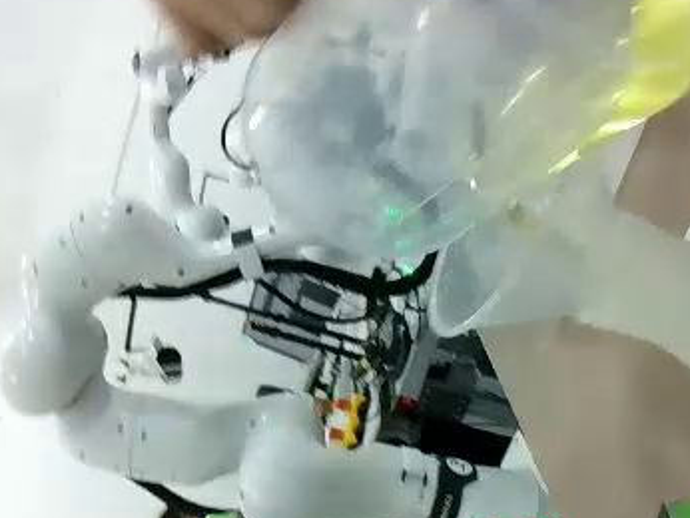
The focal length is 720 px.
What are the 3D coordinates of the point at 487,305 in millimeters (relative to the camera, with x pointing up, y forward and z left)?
(-16, 251, -50)

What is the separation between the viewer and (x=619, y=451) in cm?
51.3

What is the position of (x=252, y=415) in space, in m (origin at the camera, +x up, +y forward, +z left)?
(-0.197, 0.899, 0.120)

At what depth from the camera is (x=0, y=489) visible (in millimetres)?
2894

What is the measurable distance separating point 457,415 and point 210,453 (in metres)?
1.278

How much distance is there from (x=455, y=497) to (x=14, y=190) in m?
4.102

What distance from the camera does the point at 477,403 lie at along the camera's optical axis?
2015 millimetres

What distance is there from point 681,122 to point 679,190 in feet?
0.240

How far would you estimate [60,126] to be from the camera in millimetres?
4136

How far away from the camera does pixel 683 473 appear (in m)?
0.423

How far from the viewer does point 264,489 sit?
80.8 cm

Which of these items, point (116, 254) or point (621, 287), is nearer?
point (621, 287)

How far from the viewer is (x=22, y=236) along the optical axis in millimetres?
4331

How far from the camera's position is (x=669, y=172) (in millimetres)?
574

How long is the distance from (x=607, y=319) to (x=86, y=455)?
73.3 cm

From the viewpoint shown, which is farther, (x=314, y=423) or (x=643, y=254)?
(x=314, y=423)

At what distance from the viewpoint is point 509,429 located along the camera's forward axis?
2.070 metres

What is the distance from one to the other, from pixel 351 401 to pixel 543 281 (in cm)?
189.8

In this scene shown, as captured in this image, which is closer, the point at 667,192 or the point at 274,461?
the point at 667,192

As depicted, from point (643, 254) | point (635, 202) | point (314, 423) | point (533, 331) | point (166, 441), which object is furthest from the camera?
point (314, 423)

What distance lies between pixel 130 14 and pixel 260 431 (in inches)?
145.41

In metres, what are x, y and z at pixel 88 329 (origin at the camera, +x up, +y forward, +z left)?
(-0.080, 0.836, 0.311)

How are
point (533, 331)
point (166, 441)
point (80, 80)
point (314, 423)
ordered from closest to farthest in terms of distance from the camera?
point (533, 331) < point (166, 441) < point (314, 423) < point (80, 80)
